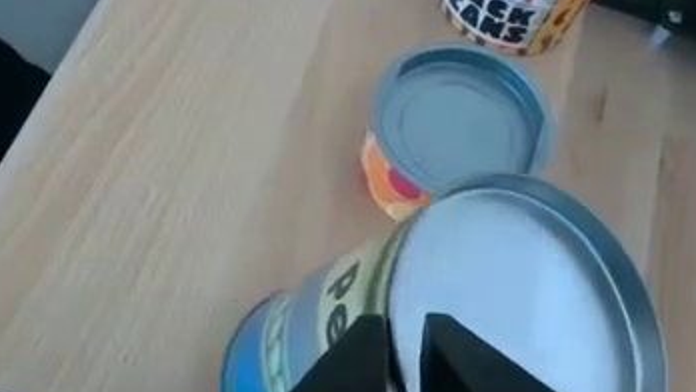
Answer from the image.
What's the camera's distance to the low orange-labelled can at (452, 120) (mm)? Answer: Roughly 226 millimeters.
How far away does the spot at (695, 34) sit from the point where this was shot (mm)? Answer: The depth is 476 millimeters.
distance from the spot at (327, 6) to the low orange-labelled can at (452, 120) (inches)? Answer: I'd say 3.1 inches.
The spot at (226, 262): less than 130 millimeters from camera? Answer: No.
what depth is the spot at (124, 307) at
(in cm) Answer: Somewhere near 20.9 centimeters.
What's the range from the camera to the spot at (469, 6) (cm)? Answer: The spot at (469, 6) sits about 26.5 centimeters away.
